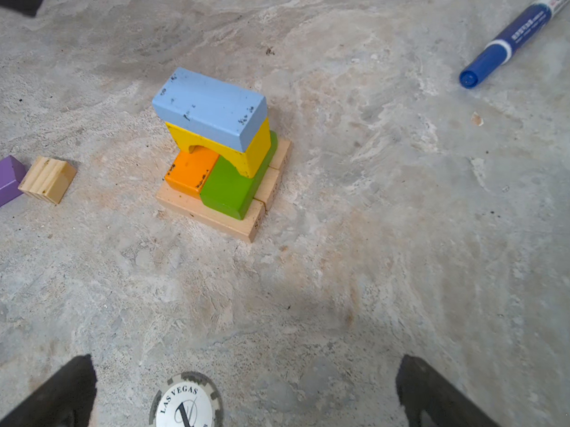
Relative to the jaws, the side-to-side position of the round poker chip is 2.9 cm left.
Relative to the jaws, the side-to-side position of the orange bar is 3.1 cm left.
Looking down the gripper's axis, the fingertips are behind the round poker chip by 4.3 cm.
